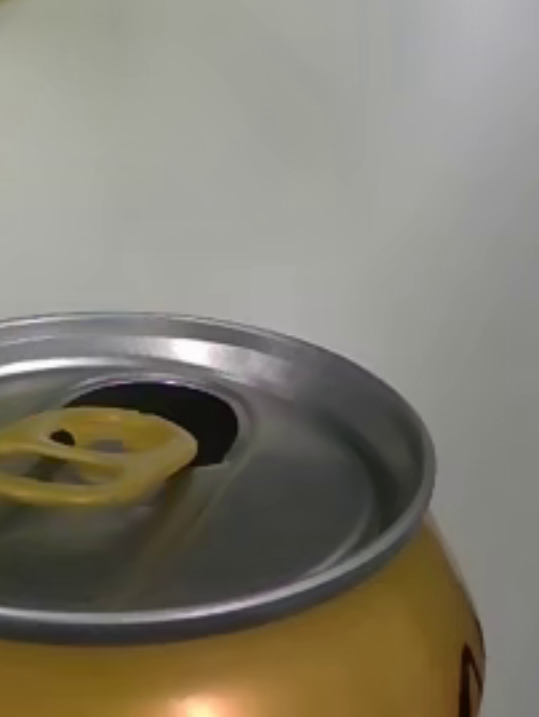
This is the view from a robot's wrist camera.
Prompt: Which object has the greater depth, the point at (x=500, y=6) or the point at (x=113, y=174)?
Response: the point at (x=500, y=6)

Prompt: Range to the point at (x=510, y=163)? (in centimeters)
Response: roughly 57.0 centimetres

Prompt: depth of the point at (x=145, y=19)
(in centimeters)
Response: roughly 52.3 centimetres

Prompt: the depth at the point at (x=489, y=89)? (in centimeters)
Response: roughly 57.6 centimetres

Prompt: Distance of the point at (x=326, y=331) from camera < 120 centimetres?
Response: yes

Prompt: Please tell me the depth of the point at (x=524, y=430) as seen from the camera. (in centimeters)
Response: roughly 54.2 centimetres

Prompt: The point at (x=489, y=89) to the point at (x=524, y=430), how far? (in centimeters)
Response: roughly 18.1 centimetres

